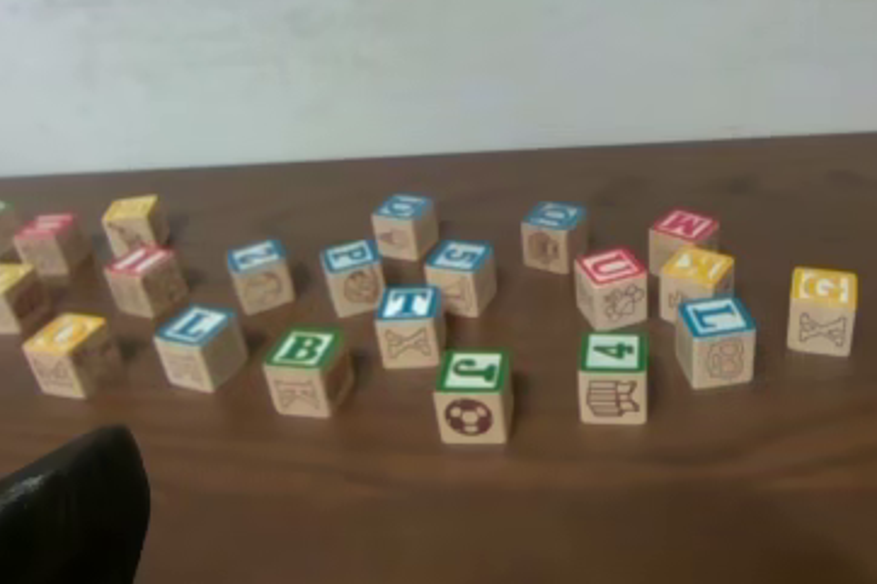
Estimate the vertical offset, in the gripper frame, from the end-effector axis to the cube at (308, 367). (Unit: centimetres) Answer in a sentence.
In the gripper frame, the vertical correction needed to align with the cube at (308, 367) is 14.5 cm down.
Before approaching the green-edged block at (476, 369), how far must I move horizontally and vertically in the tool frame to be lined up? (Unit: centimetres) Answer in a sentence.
The in-plane displacement from the gripper axis to the green-edged block at (476, 369) amounts to 2.5 cm left and 14.0 cm down.
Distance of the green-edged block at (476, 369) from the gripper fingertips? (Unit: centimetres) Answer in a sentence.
Distance from the claw tips to the green-edged block at (476, 369) is estimated at 25.9 cm.
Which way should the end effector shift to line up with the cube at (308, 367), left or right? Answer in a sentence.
The cube at (308, 367) is positioned to the gripper's left.
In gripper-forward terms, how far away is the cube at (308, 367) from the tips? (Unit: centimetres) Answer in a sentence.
Measured along the approach axis, the fingertips are short of the cube at (308, 367) by 22.4 cm.
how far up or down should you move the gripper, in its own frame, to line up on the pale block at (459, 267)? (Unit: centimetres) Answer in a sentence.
For the arm to point straight at the pale block at (459, 267), its up/down shift in the gripper frame is 13.6 cm down.
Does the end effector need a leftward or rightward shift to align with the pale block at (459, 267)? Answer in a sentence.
Relative to the end effector, the pale block at (459, 267) falls on the left.
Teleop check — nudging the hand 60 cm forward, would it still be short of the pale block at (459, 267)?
No
